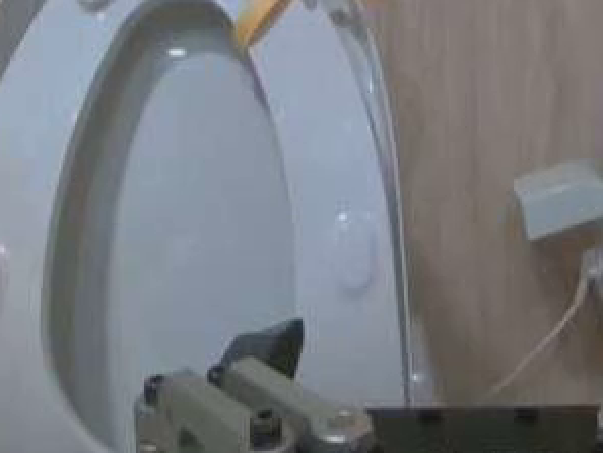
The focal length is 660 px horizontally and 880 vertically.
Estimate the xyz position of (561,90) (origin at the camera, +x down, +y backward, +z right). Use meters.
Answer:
(-0.139, -0.850, 0.355)

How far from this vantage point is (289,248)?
61.2 centimetres

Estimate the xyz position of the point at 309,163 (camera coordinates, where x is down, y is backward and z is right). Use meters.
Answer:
(-0.040, -0.554, 0.008)

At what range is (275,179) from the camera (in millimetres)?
614

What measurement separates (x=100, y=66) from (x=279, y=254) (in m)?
0.196

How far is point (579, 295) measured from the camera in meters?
0.791

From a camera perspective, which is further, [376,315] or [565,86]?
[565,86]

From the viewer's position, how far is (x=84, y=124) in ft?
1.994

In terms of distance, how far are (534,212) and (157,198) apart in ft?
1.358

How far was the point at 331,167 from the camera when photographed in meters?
0.550

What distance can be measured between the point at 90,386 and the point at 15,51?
0.749 ft

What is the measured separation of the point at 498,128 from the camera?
0.872 meters

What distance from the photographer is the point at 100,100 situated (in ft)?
2.025

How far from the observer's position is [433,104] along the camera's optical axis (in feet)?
2.886

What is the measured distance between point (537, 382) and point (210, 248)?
1.677ft

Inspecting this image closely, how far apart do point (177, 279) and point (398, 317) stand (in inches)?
8.48

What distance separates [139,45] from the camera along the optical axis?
0.621 m

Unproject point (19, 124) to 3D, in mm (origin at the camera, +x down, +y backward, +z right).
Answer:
(-67, -610, -233)

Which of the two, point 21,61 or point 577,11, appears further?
point 577,11

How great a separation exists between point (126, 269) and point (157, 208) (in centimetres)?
4.8

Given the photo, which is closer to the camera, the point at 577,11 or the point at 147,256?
the point at 147,256
